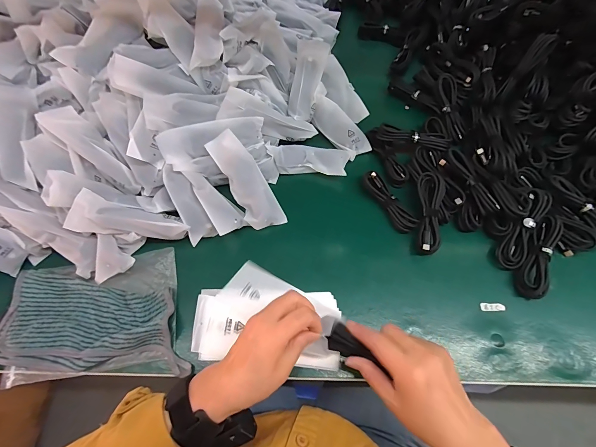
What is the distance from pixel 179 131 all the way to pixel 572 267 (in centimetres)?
57.0

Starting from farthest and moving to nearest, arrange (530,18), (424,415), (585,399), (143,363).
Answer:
1. (585,399)
2. (530,18)
3. (143,363)
4. (424,415)

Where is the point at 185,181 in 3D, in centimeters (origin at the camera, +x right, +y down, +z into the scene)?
(-16.6, -6.2, 43.8)

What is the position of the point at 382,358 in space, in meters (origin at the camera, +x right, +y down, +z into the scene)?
(0.082, 0.131, 0.286)

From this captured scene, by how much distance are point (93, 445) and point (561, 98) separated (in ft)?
2.366

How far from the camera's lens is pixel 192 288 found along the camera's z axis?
424 millimetres

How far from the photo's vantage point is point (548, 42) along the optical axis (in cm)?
42.8

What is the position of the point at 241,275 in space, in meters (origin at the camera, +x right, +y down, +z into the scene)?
(-0.077, 0.071, 0.402)

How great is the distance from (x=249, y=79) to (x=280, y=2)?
0.266 meters

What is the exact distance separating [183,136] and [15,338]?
1.104 ft

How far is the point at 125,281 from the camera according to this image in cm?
41.0

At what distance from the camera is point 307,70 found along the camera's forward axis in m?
0.492

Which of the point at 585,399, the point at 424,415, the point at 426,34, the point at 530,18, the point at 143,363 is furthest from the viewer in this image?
the point at 585,399

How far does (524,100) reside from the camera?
1.450 ft

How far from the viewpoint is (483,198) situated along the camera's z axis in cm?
40.7

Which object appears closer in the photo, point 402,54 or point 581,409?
point 402,54

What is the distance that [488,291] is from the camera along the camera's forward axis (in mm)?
385

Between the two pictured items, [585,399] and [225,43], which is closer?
[225,43]

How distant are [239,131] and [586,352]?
521mm

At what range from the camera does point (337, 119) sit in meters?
0.472

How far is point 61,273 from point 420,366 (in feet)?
1.555

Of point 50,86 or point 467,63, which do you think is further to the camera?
point 467,63

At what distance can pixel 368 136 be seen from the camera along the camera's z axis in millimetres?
486
